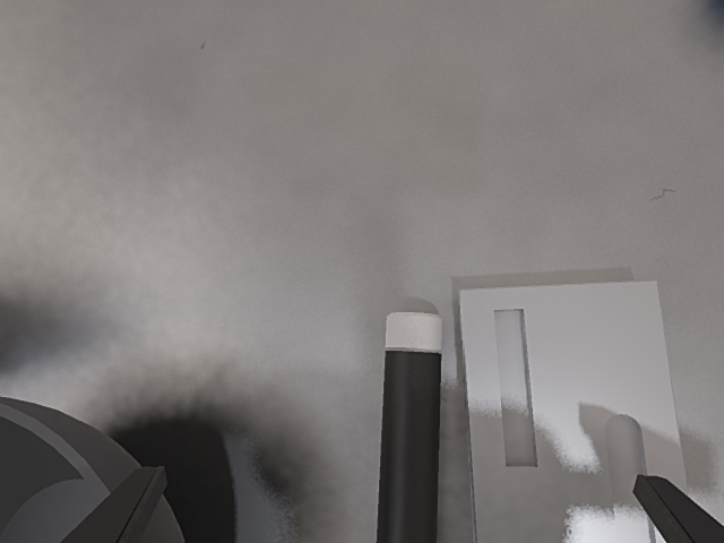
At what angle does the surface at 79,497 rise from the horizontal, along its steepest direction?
0 degrees

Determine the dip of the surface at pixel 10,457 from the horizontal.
49 degrees

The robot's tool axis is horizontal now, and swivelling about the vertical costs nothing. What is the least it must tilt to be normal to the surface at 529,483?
90 degrees

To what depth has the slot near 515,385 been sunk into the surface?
5 millimetres

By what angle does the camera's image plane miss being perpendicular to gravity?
15 degrees

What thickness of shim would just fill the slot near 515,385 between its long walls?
8 millimetres

